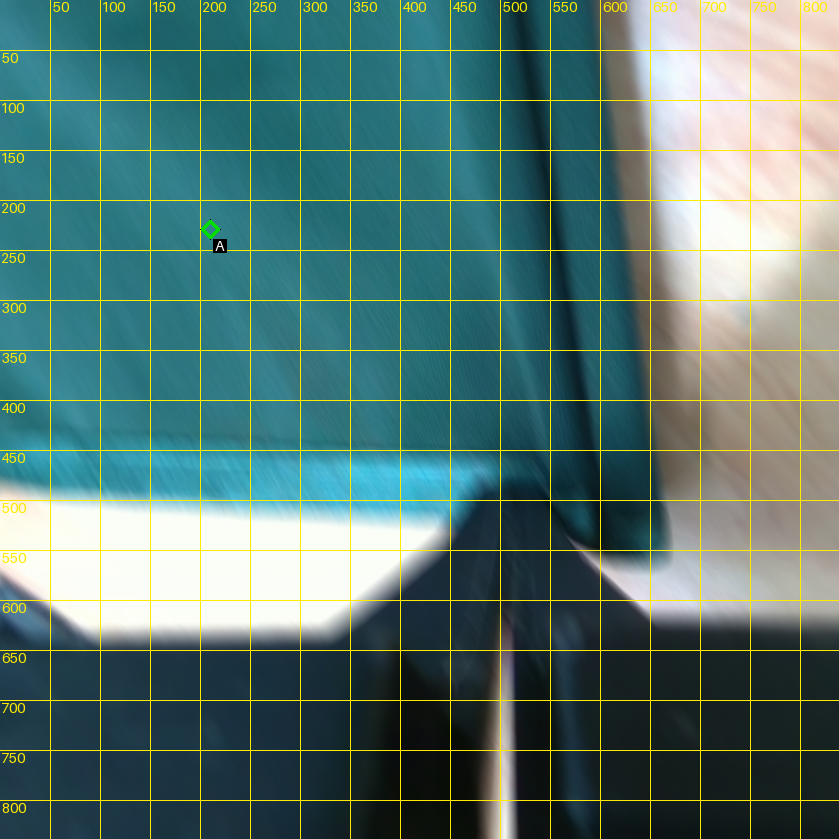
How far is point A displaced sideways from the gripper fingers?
6.1cm to the left
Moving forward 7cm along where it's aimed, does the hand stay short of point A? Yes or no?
no
